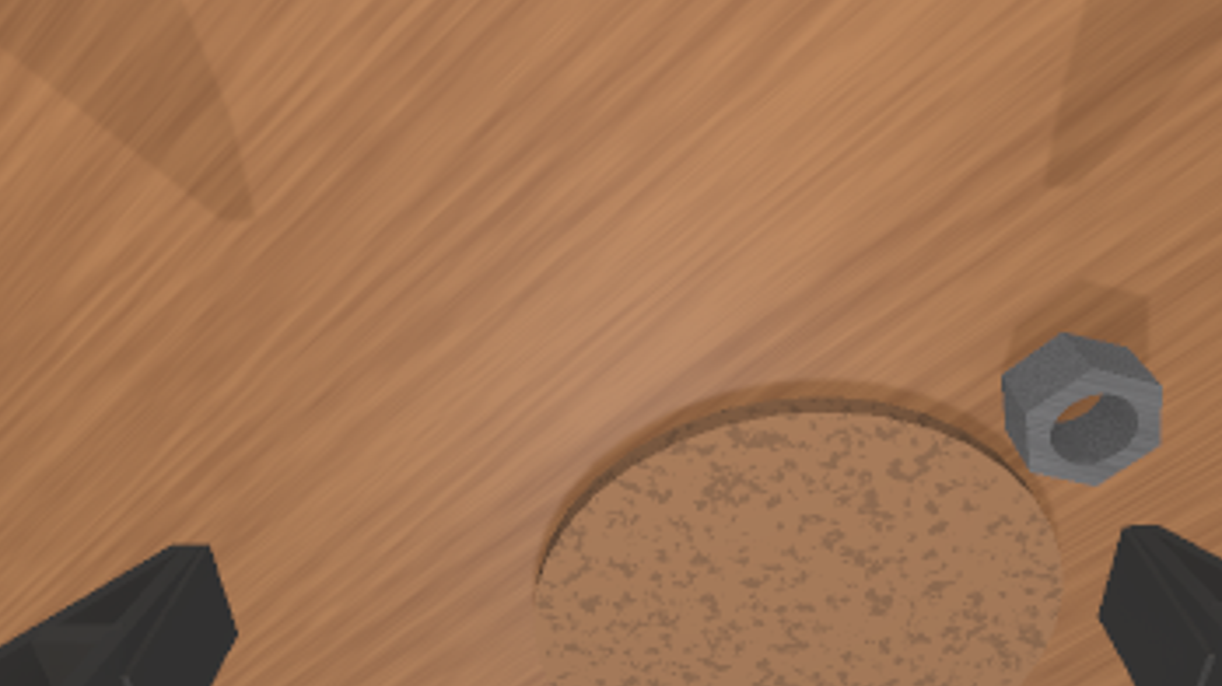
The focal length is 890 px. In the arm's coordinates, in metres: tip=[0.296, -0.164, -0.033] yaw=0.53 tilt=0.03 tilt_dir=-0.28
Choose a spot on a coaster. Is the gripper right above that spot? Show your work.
Coaster: pixel (796, 593)
Going straight down, the gripper lands at: (659, 376)
Offset right in the picture ≈ 0.023 m
Offset up in the picture ≈ -0.042 m
Picture right, in the arm's axes = (cos(yaw), sin(yaw)) = (cos(0.53), sin(0.53)) = (0.863, 0.506)
Picture up, in the arm's axes = (-sin(yaw), cos(yaw)) = (-0.506, 0.863)
Move = offset right * picture right + offset up * picture up = 0.023 * (0.863, 0.506) + (-0.042) * (-0.506, 0.863) = (0.041, -0.025) m
Goal = tip + move = (0.296, -0.164) + (0.041, -0.025) = (0.337, -0.189) m
Length of the move = sqrt(0.041^2 + (-0.025)^2) = 0.048 m
Lined up (within 0.02 m)? 0.048 >= 0.02, so no
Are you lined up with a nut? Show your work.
Nut: pixel (1090, 432)
Going straight down, the gripper lands at: (659, 376)
Offset right in the picture ≈ 0.067 m
Offset up in the picture ≈ -0.009 m
Picture right, in the arm's axes = (cos(yaw), sin(yaw)) = (cos(0.53), sin(0.53)) = (0.863, 0.506)
Picture up, in the arm's axes = (-sin(yaw), cos(yaw)) = (-0.506, 0.863)
Move = offset right * picture right + offset up * picture up = 0.067 * (0.863, 0.506) + (-0.009) * (-0.506, 0.863) = (0.062, 0.026) m
Goal = tip + move = (0.296, -0.164) + (0.062, 0.026) = (0.358, -0.138) m
Length of the move = sqrt(0.062^2 + 0.026^2) = 0.067 m
Lined up (within 0.02 m)? 0.067 >= 0.02, so no
